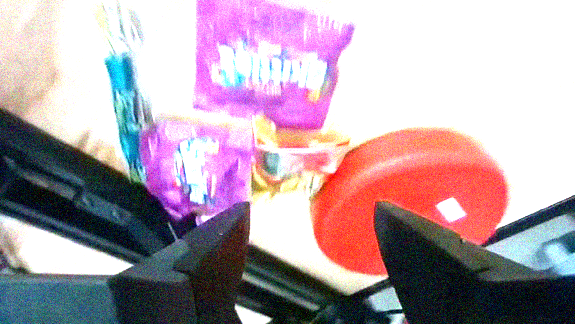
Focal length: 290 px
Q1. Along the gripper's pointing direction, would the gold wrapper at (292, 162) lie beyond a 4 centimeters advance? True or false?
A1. True.

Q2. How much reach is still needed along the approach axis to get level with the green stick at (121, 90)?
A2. About 7.0 centimeters.

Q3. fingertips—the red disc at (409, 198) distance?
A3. About 11.1 centimeters.

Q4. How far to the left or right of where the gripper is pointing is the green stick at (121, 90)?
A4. 10.5 centimeters left.

